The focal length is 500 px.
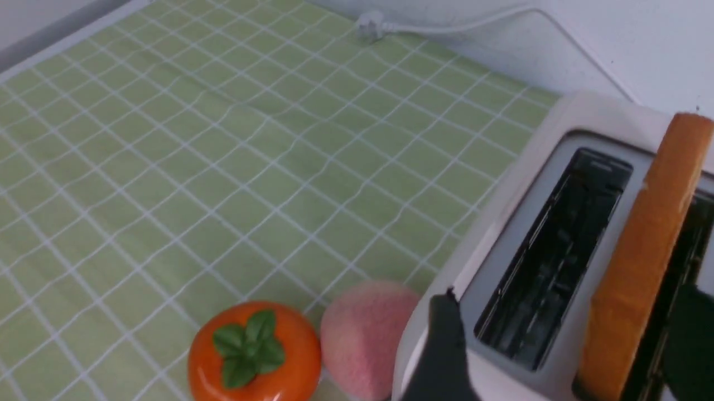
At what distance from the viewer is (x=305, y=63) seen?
643mm

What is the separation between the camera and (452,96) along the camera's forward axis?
57.5 cm

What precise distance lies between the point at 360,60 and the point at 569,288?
0.471 metres

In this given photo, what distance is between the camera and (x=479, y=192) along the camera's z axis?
18.93 inches

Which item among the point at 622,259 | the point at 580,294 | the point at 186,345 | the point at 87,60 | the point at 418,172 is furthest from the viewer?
the point at 87,60

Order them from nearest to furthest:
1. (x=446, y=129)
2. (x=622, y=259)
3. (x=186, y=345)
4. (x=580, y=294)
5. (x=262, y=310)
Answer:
1. (x=622, y=259)
2. (x=580, y=294)
3. (x=262, y=310)
4. (x=186, y=345)
5. (x=446, y=129)

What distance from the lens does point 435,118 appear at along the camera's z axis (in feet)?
1.815

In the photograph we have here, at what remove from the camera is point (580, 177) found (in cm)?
27.9

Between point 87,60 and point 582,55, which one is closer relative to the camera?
point 582,55

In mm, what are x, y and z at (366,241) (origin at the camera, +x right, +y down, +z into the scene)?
(-1, 29, 456)

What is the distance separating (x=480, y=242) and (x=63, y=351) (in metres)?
0.359

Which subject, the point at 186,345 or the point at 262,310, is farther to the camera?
the point at 186,345

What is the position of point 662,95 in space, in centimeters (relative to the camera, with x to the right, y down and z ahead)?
(28.5, -11.1, 49.2)

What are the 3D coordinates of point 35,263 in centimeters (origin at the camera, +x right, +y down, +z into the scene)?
(-31.0, 5.1, 47.5)

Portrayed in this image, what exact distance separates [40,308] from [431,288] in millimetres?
378

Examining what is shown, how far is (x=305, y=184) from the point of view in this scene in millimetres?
508

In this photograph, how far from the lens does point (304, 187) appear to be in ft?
1.660

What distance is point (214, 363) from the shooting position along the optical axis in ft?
1.105

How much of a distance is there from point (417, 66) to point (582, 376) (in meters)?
0.481

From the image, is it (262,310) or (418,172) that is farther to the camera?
(418,172)

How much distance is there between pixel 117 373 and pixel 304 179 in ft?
0.774

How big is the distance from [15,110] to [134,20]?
0.219 meters

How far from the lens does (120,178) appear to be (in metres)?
0.538
